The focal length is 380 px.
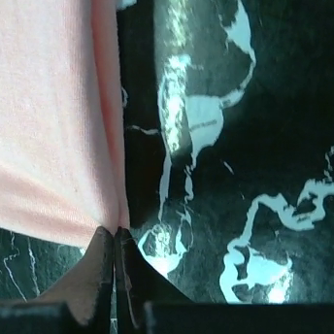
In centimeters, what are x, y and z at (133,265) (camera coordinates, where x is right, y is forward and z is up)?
(-0.9, 10.1, -2.7)

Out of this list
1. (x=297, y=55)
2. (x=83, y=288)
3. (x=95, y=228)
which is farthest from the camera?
(x=95, y=228)

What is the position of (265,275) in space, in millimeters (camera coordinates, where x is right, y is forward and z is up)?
(37, 148, -41)

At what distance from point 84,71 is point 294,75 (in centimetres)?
6.4

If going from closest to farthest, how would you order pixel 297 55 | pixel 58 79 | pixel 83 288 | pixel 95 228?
1. pixel 83 288
2. pixel 297 55
3. pixel 58 79
4. pixel 95 228

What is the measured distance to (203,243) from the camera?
0.153 meters

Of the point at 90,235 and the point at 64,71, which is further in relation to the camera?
the point at 90,235

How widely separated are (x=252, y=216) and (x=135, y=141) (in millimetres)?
50

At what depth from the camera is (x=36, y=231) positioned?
17.0cm

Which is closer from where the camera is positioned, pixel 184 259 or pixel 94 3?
pixel 94 3

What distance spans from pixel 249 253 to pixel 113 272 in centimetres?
6.5

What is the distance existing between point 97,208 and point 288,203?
0.068 meters

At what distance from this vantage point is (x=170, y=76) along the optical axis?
0.415 feet

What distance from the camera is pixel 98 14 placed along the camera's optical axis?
0.121 meters

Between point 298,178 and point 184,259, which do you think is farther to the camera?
point 184,259

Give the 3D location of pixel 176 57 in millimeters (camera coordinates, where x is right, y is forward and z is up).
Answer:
(3, 123, 34)

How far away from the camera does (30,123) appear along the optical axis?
14.6 centimetres

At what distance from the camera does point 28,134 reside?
14.8 cm

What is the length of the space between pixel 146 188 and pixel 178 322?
4.72 inches

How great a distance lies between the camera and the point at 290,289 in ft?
0.477

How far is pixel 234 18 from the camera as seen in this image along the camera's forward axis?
4.38 inches

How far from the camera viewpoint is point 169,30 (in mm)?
120
